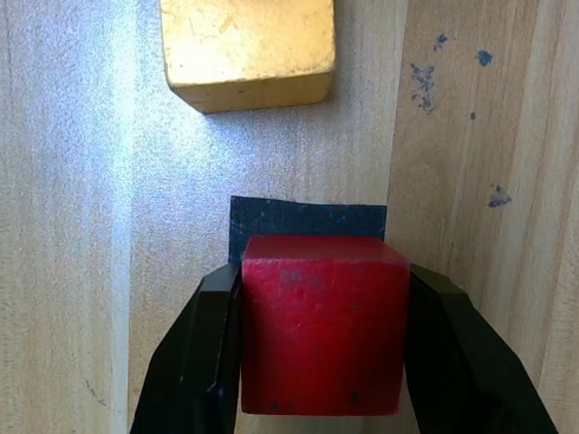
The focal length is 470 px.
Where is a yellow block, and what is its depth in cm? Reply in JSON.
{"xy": [247, 37], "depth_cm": 10.3}
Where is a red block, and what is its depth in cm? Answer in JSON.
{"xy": [324, 297], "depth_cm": 11.1}
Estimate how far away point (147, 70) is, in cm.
14.3
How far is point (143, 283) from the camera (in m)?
0.15
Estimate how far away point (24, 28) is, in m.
0.14
